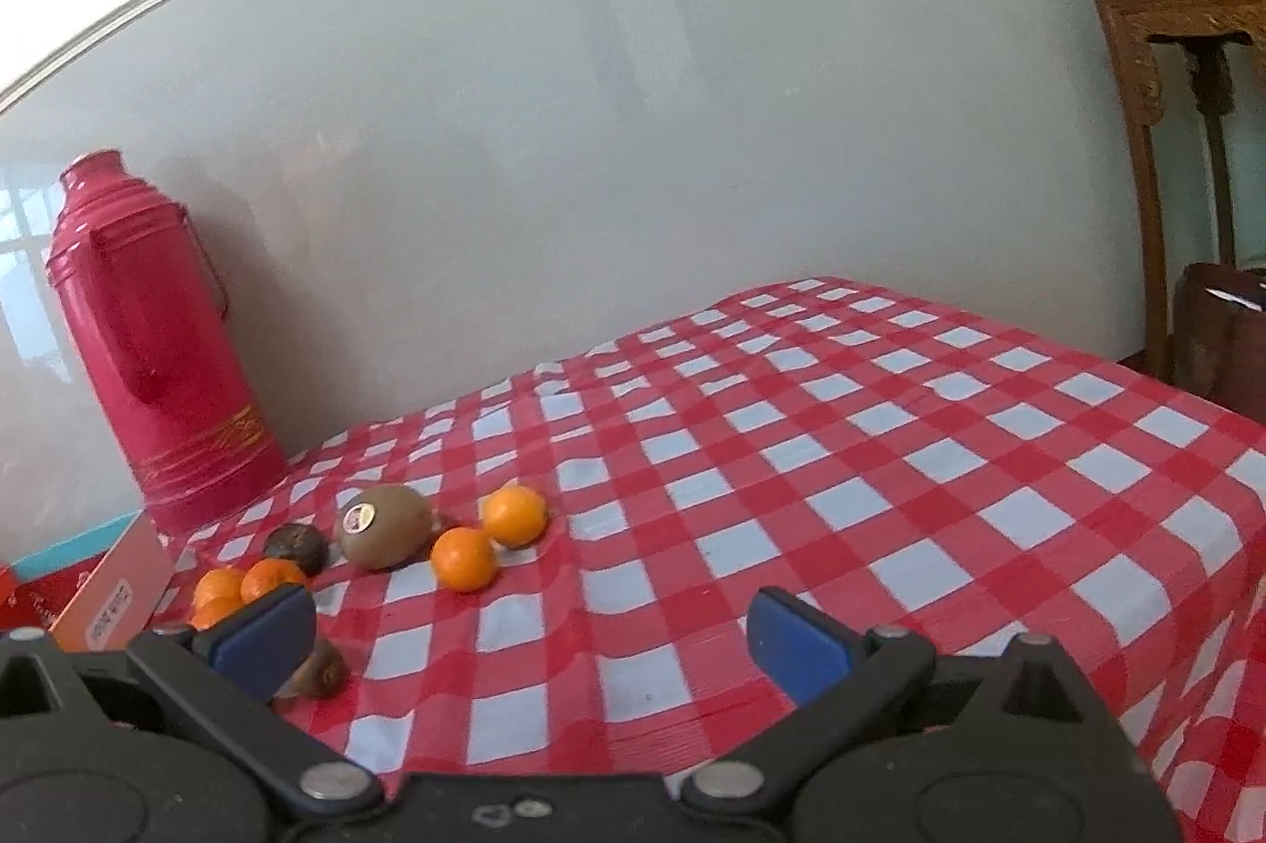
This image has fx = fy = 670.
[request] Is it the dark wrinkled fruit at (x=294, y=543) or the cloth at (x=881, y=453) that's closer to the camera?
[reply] the cloth
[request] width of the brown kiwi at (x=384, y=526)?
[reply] roughly 5.6 cm
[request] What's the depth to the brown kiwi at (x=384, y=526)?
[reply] roughly 35.2 cm
